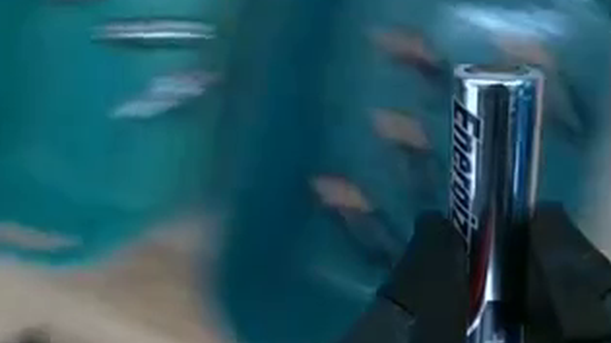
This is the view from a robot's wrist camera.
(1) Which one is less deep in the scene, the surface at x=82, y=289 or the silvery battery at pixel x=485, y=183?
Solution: The silvery battery at pixel x=485, y=183
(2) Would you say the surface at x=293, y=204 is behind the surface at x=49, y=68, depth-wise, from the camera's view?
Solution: No
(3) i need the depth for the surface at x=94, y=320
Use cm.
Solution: 36.7 centimetres
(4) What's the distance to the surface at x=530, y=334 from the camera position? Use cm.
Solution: 6.4 centimetres
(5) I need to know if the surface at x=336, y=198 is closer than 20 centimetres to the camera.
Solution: No
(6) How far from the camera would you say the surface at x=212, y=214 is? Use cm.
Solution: 34.0 centimetres
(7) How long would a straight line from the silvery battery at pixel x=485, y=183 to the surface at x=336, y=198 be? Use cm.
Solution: 22.4 centimetres
